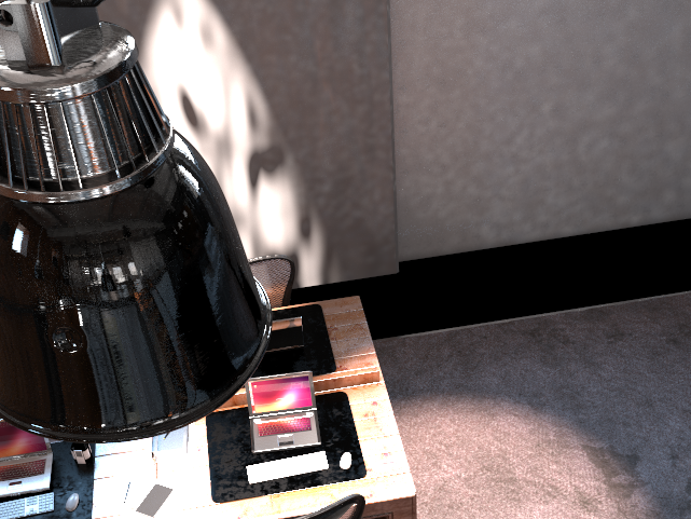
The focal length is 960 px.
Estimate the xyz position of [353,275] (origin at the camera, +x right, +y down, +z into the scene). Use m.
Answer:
(0.06, 0.13, 7.55)

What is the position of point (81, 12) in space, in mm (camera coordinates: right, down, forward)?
(-323, -302, 1171)

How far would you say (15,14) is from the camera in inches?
43.2

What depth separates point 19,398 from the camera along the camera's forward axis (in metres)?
1.31

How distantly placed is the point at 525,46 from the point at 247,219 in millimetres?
2388

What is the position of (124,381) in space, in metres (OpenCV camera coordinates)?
(-0.29, 0.16, 1.26)

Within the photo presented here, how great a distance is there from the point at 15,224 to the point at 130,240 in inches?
5.7

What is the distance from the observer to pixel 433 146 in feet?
24.2

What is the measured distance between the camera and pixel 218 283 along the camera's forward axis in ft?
4.29

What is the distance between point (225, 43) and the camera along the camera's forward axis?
627 centimetres

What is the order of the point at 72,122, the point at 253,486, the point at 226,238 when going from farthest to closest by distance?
1. the point at 253,486
2. the point at 226,238
3. the point at 72,122

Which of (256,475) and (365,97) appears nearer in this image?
(256,475)

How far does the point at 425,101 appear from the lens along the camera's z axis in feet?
23.4

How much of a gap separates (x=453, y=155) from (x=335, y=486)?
3.22 meters

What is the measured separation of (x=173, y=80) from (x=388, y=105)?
1499 mm

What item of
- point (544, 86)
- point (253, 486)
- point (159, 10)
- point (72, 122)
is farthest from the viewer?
point (544, 86)

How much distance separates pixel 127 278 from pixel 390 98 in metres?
5.66

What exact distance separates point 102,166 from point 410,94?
19.8 feet

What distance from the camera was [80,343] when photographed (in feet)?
4.04

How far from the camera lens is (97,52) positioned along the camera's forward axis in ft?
3.80

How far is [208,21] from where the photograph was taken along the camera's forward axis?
617 cm

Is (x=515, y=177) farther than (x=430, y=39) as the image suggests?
Yes

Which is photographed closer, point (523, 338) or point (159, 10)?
point (159, 10)
